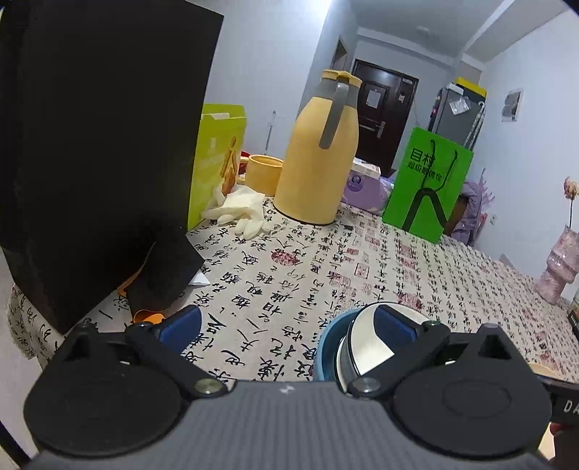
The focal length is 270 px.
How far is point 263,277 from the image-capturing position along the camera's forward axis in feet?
1.223

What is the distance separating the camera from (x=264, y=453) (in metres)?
0.039

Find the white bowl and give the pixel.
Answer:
(365,347)

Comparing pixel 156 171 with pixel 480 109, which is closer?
pixel 156 171

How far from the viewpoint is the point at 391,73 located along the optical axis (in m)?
3.978

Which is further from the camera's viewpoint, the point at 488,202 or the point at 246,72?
the point at 246,72

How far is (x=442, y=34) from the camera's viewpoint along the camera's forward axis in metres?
2.546

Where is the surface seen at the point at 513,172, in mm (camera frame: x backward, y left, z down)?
(-1551, -1798, -548)

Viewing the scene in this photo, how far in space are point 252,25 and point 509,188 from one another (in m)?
3.120

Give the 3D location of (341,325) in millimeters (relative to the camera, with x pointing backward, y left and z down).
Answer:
(-227, -47, 74)

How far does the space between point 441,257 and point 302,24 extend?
292.1 centimetres

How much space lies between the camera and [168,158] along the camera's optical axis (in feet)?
0.970

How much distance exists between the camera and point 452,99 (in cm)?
245.5

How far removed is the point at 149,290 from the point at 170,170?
14.9cm

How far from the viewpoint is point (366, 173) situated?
692mm

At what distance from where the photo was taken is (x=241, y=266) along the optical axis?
382 millimetres

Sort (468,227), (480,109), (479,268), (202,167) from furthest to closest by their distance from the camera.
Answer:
(480,109)
(468,227)
(479,268)
(202,167)

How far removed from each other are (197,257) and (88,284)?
0.149m
